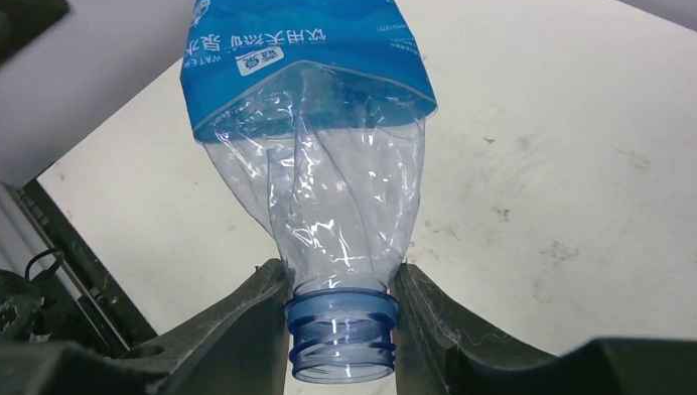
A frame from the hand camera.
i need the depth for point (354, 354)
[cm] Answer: 11.8 cm
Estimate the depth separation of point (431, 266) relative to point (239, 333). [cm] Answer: 37.6 cm
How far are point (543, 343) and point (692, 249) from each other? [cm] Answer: 17.8 cm
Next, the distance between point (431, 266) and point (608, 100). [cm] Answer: 29.4 cm
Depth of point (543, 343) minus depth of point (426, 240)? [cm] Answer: -6.7 cm
